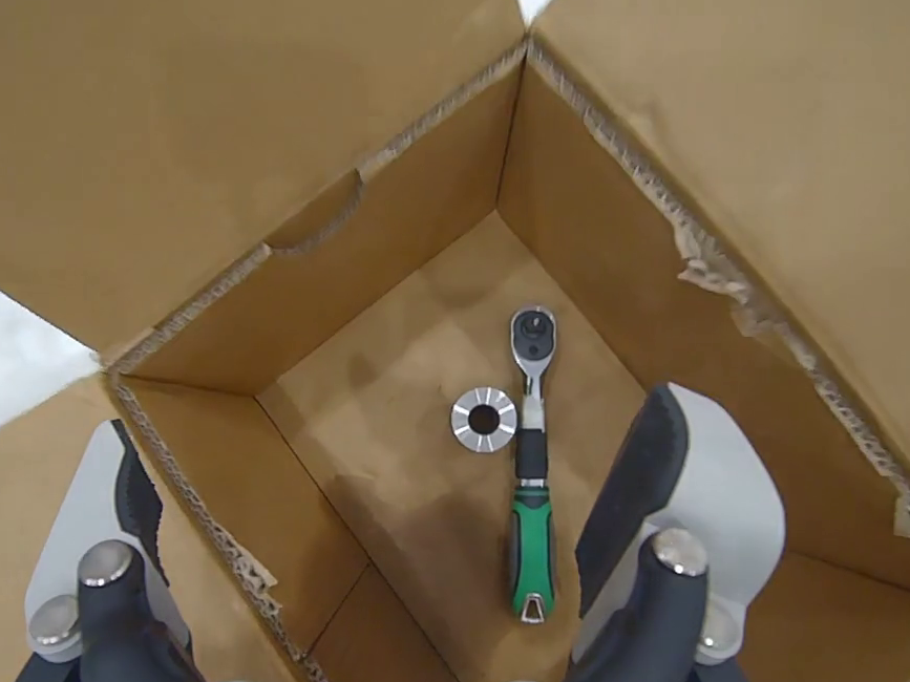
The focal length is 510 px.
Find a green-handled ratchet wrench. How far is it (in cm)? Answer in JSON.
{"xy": [532, 323], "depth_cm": 32.5}
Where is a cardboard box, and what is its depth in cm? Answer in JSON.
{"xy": [230, 97], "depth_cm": 18.3}
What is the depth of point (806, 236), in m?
0.168
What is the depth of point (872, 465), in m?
0.185
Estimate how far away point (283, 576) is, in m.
0.235
